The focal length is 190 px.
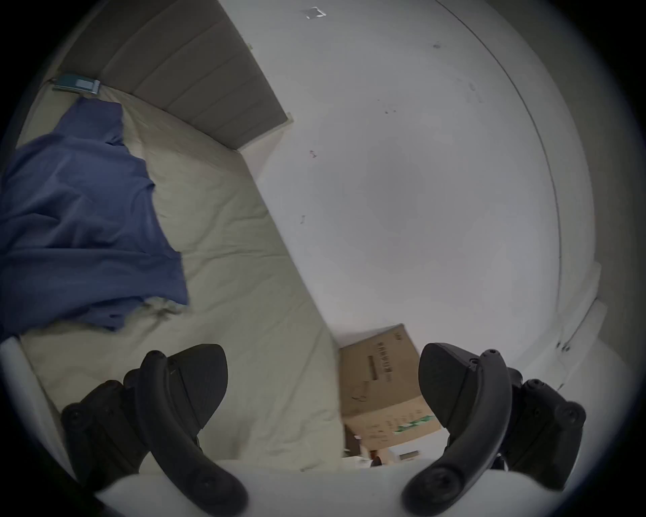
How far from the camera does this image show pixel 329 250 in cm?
113.9

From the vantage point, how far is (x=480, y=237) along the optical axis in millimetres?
1050

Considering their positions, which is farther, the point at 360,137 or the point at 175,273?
the point at 360,137

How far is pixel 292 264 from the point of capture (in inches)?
44.09

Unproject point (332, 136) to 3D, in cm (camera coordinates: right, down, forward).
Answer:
(5.8, -72.6, 98.7)

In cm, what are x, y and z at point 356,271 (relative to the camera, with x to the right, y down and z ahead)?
(20.4, 7.7, 116.0)

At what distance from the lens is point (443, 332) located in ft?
3.998

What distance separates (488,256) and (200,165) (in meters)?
1.765

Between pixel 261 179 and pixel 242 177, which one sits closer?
pixel 242 177

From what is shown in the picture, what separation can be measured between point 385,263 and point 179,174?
110.9cm

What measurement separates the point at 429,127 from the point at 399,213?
2.119 ft

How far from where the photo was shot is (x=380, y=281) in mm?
1165

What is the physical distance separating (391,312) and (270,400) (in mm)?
1007

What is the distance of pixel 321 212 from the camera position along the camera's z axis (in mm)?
1093

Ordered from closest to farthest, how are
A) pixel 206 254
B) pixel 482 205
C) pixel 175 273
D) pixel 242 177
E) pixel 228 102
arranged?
pixel 175 273 < pixel 206 254 < pixel 228 102 < pixel 242 177 < pixel 482 205

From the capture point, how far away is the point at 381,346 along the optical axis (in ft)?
3.708

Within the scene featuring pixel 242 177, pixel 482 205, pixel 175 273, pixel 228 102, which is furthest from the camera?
pixel 482 205

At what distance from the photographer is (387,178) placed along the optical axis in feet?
3.368

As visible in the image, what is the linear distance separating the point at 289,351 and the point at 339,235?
0.709 metres

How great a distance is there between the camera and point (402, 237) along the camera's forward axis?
1.097 m

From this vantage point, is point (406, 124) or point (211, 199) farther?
point (406, 124)

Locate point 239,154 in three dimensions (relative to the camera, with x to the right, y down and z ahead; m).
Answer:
(-0.506, -0.637, 0.980)

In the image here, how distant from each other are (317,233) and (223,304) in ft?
2.531
